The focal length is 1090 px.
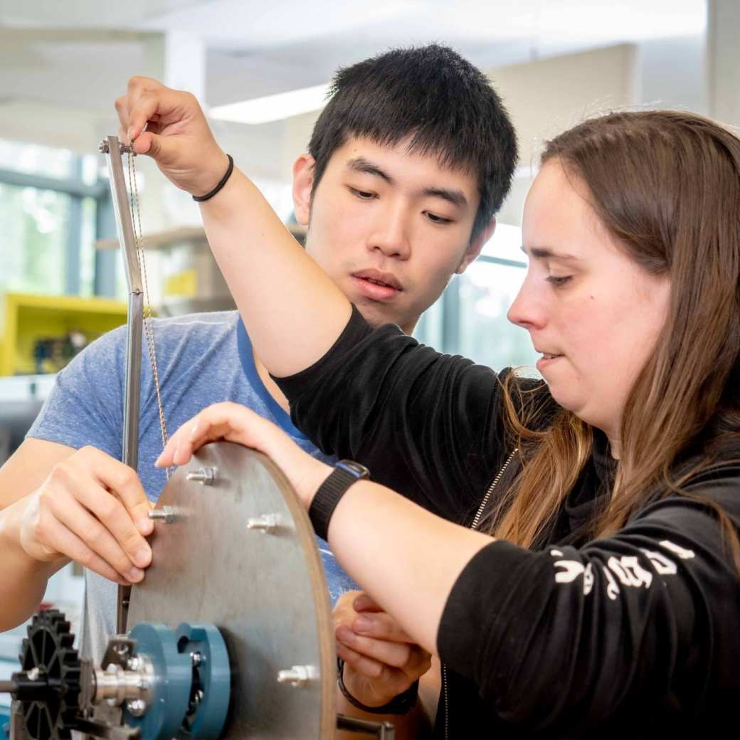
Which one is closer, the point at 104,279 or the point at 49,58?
the point at 49,58

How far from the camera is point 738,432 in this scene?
862 millimetres

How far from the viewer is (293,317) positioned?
1085 mm

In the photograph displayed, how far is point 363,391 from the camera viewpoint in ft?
3.67

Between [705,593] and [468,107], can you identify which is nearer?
[705,593]

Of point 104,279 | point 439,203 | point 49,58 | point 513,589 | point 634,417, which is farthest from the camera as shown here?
point 104,279

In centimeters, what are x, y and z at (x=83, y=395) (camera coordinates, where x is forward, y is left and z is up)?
(132, 35, -3)

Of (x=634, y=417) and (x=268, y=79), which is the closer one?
(x=634, y=417)

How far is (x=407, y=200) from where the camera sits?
1383 millimetres

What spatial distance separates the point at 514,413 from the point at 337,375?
0.61 ft

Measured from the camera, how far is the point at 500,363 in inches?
270

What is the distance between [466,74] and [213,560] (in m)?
0.97

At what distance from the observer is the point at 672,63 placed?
217 inches

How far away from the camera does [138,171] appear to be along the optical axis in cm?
569

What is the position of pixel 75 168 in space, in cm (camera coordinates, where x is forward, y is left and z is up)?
(735, 199, 136)

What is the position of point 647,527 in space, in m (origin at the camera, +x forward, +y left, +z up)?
(0.74, -0.19, -0.11)

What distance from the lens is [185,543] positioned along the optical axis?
0.84 meters

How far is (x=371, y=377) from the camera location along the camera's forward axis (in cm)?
112

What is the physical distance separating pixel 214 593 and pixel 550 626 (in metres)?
0.25

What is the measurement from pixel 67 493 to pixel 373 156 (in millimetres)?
670

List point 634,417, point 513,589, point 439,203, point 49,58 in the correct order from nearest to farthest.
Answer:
point 513,589
point 634,417
point 439,203
point 49,58

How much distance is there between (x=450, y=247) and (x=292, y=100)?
4.55 m

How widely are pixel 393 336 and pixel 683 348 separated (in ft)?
1.16
